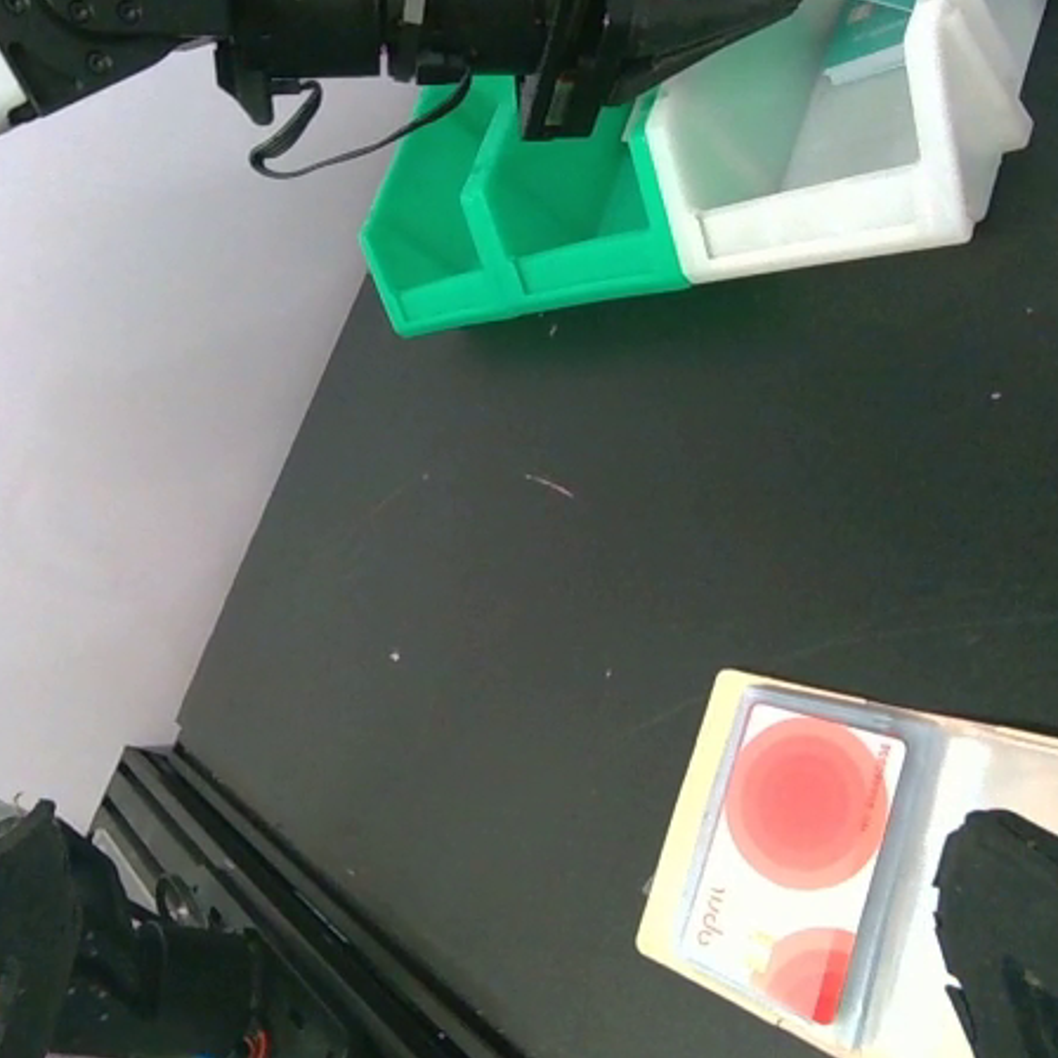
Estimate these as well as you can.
### Moving the card seen at (785, 863) away from the photo's centre by pulling: which side is the puller on, left or right?
right

### With the least rotation, the arm should get the tan bifold wallet off the edge of the image. Should the camera yaw right or left?
left

### One statement says the tan bifold wallet is right of the image centre; another says it is left. Which should be rejected, the first or the second?
the second

